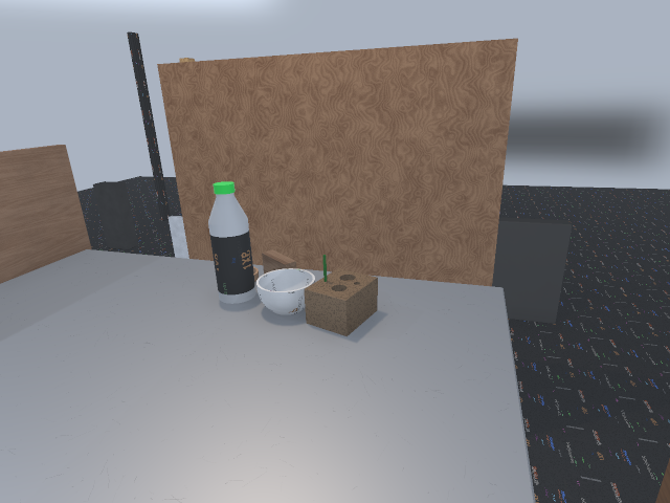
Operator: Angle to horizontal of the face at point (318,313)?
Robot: 90 deg
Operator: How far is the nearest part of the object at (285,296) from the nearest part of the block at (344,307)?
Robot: 0.010m
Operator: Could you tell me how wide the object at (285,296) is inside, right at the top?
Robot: 0.079m
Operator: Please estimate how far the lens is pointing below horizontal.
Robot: 20 deg
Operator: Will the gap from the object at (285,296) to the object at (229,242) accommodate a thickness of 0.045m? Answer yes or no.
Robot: no
